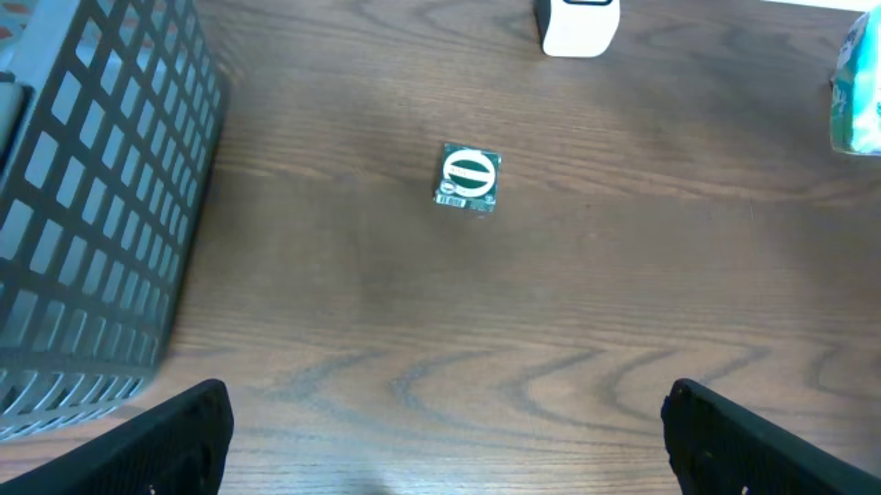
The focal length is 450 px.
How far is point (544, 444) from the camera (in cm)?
42.3
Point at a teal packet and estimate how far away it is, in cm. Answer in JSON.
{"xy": [470, 171], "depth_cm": 48.3}
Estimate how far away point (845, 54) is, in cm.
25.4
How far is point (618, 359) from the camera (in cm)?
46.0
